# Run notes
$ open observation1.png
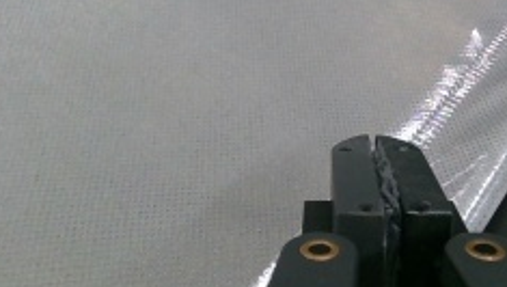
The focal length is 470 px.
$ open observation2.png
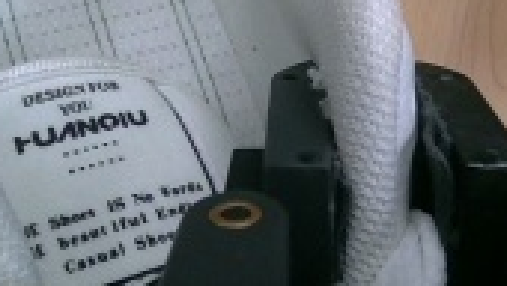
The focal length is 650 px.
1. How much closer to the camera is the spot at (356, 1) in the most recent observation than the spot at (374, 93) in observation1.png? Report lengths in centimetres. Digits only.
11.1
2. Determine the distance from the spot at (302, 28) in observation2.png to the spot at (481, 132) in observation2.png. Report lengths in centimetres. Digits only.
3.6
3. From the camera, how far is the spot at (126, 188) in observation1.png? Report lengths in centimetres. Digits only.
17.9
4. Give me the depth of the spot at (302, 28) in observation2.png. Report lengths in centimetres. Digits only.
10.5
